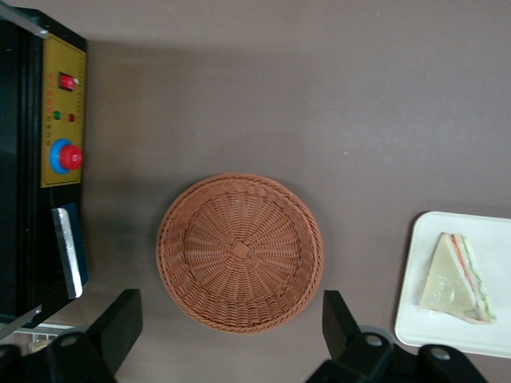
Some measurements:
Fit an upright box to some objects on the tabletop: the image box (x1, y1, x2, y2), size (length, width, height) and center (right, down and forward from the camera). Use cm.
- round wicker basket: [156, 173, 323, 334]; [28.3, 28.1, 5.8]; [-2.8, 10.9, 56.1] cm

